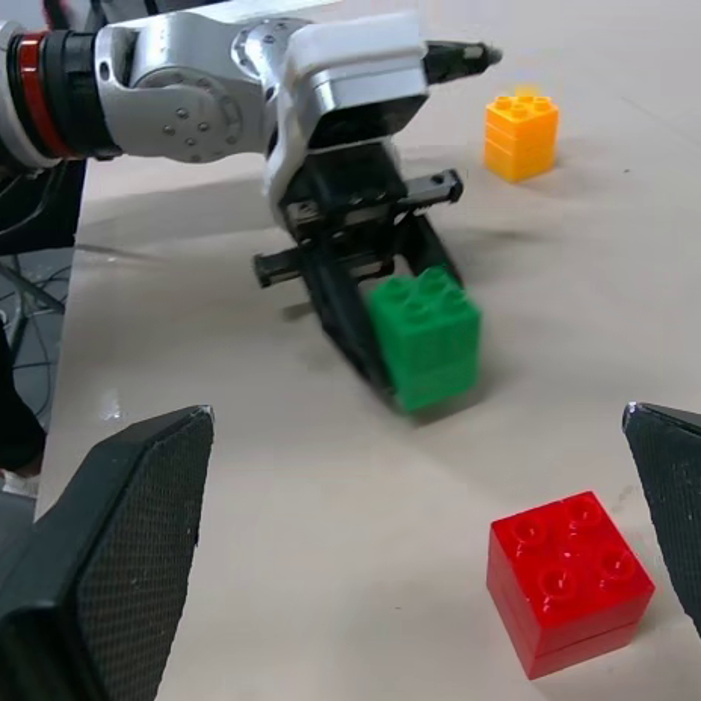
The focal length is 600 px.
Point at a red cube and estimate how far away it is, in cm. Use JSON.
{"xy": [567, 577], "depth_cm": 15.5}
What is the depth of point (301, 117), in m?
0.205
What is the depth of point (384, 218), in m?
0.256
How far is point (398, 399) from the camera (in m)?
0.247
